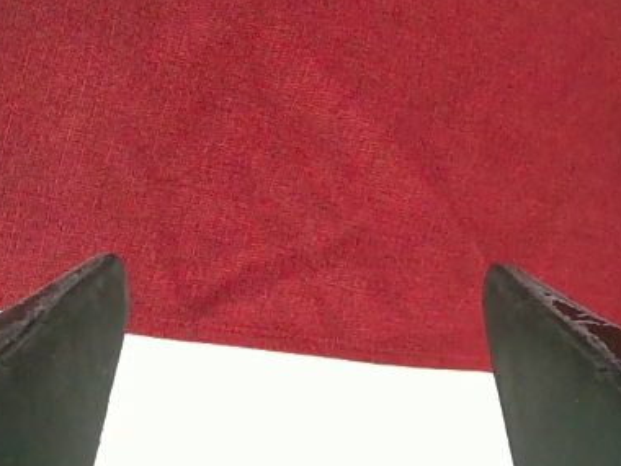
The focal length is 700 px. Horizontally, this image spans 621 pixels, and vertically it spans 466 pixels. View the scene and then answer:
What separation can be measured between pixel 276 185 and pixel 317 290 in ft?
0.171

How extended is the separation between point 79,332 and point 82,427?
17 millimetres

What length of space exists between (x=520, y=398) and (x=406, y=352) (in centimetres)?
21.8

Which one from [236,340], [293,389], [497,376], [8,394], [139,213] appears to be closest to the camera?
[8,394]

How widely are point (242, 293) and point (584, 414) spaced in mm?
201

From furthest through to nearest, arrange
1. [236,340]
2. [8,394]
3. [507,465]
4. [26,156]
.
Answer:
[507,465] > [236,340] > [26,156] > [8,394]

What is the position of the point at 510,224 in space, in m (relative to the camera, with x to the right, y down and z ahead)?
(0.101, -0.004, 0.355)

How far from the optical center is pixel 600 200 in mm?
386

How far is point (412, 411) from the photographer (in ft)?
1.155

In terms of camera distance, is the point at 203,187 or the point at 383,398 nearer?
the point at 203,187

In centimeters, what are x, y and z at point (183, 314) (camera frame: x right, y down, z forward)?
(-5.0, 3.2, 27.6)

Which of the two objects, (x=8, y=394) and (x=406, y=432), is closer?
(x=8, y=394)

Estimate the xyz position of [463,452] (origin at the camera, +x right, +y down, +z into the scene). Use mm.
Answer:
(81, 115, 377)

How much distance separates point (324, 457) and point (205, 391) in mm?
74

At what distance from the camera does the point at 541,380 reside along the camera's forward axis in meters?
0.113

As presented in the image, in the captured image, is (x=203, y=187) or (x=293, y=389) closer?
(x=203, y=187)

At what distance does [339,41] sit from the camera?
0.282 metres

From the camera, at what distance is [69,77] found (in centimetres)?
23.2

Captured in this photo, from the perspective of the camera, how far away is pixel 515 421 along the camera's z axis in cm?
12.7

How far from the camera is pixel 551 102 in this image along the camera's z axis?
350 millimetres

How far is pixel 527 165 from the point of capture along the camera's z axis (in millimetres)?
351

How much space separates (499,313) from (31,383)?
0.085 m

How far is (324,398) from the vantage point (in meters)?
0.321
